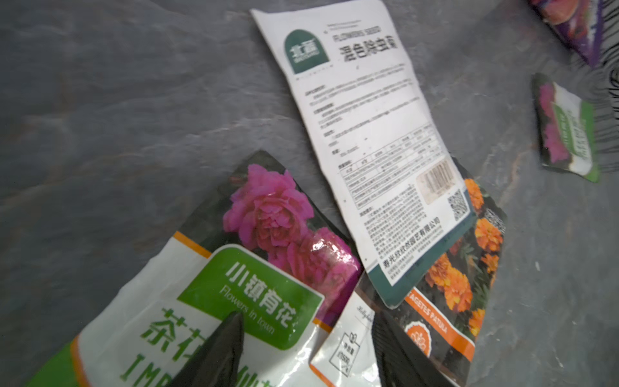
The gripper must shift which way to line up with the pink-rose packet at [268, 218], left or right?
Left

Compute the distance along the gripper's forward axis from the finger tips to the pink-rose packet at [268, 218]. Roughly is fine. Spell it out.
One inch

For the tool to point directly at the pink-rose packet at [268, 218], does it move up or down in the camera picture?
Up

